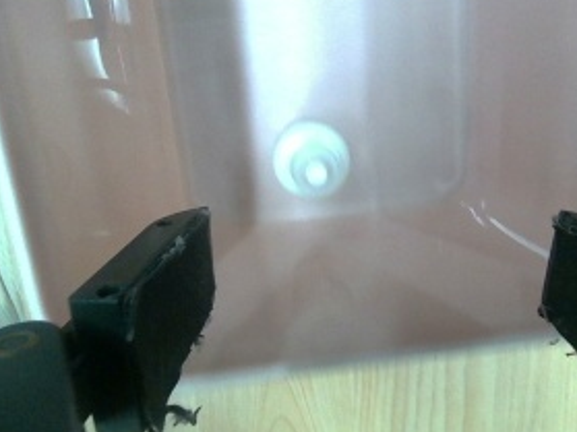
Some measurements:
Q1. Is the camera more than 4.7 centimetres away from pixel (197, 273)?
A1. Yep

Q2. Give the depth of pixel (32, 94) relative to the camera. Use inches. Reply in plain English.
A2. The z-distance from the camera to pixel (32, 94) is 8.6 inches.

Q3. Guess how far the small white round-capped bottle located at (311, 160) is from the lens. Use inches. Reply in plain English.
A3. Relative to the camera, the small white round-capped bottle located at (311, 160) sits at a depth of 8.9 inches.

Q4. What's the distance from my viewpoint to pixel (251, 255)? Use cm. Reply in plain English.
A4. From the lens, pixel (251, 255) is about 23.9 centimetres away.

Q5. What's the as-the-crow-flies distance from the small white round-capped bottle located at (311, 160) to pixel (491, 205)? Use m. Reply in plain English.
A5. In the real scene, the small white round-capped bottle located at (311, 160) and pixel (491, 205) are separated by 0.101 metres, point to point.

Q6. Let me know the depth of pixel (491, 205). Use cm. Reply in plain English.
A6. Along the camera's viewing axis, pixel (491, 205) is 23.3 centimetres out.

